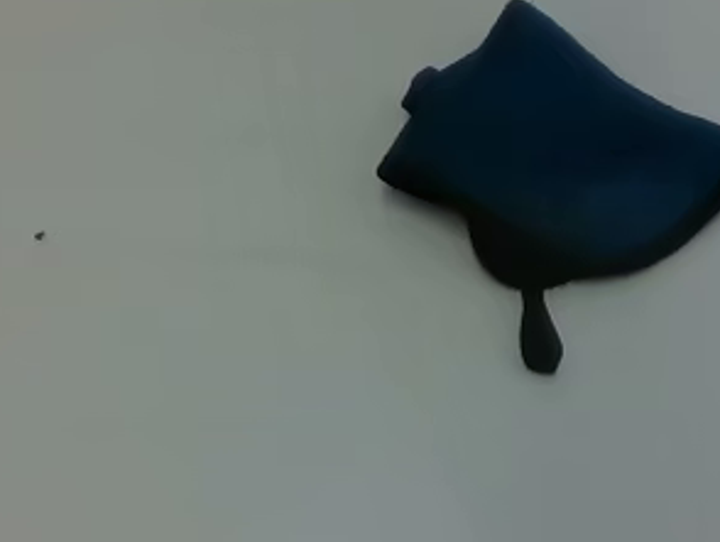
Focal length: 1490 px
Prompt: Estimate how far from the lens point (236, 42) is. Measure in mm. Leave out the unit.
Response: 654

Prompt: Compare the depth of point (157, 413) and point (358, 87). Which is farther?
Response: point (358, 87)

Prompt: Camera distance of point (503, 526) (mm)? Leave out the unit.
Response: 514

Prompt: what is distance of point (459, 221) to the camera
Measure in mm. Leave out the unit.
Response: 590

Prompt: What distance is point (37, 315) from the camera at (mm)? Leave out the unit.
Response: 577

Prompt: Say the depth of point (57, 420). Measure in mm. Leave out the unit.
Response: 549

